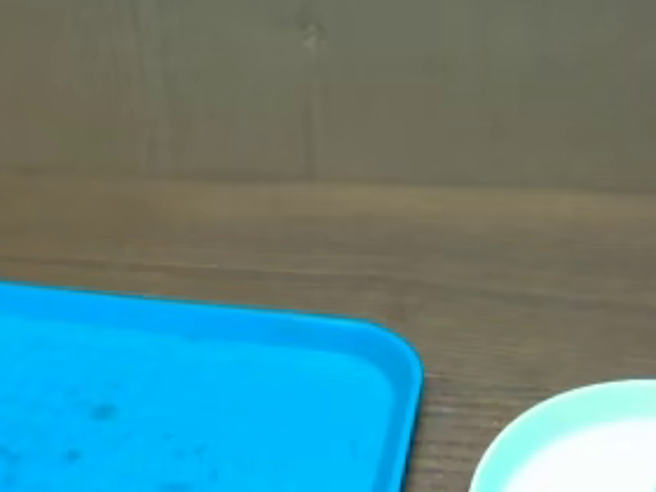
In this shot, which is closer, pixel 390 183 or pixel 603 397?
pixel 603 397

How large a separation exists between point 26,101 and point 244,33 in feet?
0.740

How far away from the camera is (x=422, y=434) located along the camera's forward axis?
1.202 feet

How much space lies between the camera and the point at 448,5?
56.1 centimetres

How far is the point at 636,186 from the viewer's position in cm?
59.3

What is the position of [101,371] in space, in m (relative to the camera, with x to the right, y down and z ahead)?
(-0.125, 0.069, 0.417)

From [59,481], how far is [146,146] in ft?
1.262

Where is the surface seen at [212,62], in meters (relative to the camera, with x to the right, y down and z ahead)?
(-0.097, -0.153, 0.622)

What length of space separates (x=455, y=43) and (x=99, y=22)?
0.976 feet

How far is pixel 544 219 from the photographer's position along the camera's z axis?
563 mm

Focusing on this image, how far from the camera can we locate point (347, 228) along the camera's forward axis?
1.845 feet

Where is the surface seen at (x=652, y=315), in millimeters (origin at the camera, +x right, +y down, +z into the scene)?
(184, 39, 446)

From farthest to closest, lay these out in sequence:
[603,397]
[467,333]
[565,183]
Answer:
1. [565,183]
2. [467,333]
3. [603,397]

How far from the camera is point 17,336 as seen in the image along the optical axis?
0.452 metres

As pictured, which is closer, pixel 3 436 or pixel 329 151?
pixel 3 436

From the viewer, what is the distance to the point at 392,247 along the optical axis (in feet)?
1.748

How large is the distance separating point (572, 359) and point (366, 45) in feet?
0.968

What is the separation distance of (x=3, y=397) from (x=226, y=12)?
34.7 cm

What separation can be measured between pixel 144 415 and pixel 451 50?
0.356 meters

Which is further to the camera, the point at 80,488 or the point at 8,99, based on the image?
the point at 8,99

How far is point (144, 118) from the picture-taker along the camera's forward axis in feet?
2.162

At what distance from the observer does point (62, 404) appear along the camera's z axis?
394 millimetres

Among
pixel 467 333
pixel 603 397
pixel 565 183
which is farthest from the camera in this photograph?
pixel 565 183
